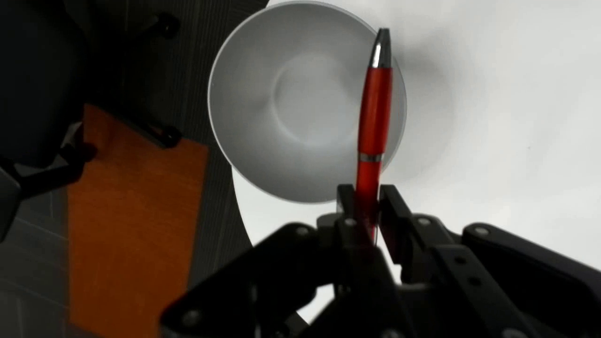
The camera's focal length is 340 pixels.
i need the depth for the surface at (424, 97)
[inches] 13 in.
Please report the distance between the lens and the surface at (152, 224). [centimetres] 139 cm.
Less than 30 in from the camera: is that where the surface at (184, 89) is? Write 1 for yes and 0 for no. 0
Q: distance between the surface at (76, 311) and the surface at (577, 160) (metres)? 2.10 m.
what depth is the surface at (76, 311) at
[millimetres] 1731 mm.
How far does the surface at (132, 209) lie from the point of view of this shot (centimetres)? 139 cm.
